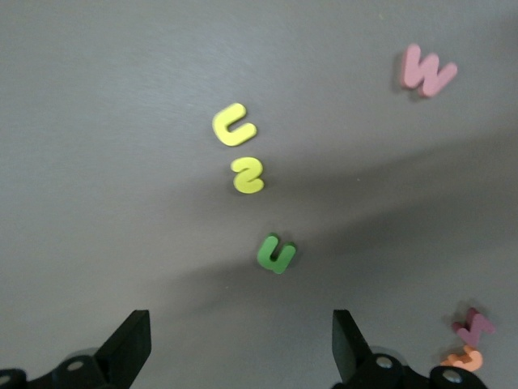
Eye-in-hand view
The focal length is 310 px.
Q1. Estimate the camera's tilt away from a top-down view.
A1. 11 deg

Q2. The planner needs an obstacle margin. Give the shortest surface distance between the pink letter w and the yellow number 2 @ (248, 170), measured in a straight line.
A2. 10.4 cm

